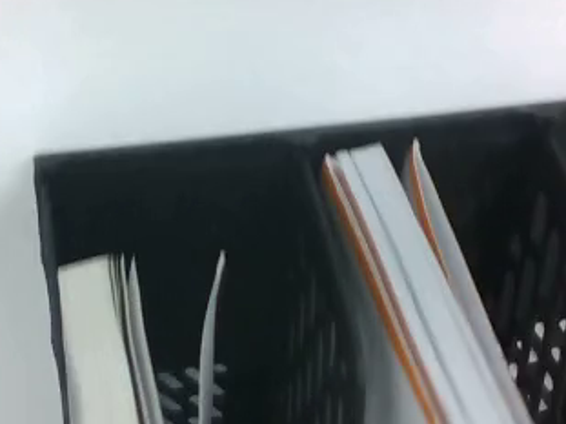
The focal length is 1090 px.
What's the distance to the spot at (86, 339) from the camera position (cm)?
30.3 centimeters
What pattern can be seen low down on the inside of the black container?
Rows of small holes or slots
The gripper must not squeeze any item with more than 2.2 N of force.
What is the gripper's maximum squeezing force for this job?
2.2 N
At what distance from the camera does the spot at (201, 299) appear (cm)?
40.8 centimeters
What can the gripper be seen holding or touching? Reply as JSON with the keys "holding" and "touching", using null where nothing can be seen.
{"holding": null, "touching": null}
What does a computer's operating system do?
It manages the computer's hardware and lets other programs run.
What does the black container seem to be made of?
Plastic
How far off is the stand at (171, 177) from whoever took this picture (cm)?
35.4 centimeters
